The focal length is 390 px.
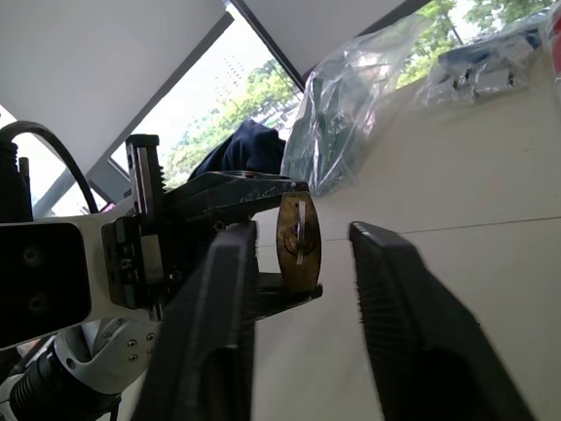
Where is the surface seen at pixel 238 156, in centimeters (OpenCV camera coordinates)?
(-11.4, -14.4, 102.5)

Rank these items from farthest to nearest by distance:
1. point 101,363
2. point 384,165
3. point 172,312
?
point 384,165 → point 101,363 → point 172,312

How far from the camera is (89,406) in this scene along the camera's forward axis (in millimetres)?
238

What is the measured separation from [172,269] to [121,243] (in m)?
0.023

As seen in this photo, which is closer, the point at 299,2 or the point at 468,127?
the point at 468,127

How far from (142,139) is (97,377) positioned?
154 mm

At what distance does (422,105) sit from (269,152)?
0.537 m

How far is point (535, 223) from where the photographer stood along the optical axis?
0.884 feet

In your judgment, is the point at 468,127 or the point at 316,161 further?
the point at 316,161

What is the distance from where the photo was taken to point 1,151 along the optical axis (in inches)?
5.84

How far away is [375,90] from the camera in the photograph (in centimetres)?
59.9

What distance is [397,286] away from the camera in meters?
0.070

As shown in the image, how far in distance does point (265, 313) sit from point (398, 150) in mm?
410

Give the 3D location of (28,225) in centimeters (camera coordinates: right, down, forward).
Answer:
(-9.4, 0.6, 14.1)

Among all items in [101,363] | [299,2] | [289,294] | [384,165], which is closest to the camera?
[289,294]

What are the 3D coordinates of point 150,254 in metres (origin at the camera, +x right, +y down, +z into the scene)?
(-0.053, 0.018, 0.155)

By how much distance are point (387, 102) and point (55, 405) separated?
1.838 feet

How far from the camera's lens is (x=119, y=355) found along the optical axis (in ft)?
0.740

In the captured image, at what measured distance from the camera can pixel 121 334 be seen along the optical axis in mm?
221

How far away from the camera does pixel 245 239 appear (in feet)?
0.281

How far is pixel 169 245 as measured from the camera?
0.523 feet

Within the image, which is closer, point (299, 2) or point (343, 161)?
point (343, 161)

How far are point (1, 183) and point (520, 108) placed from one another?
1.394ft
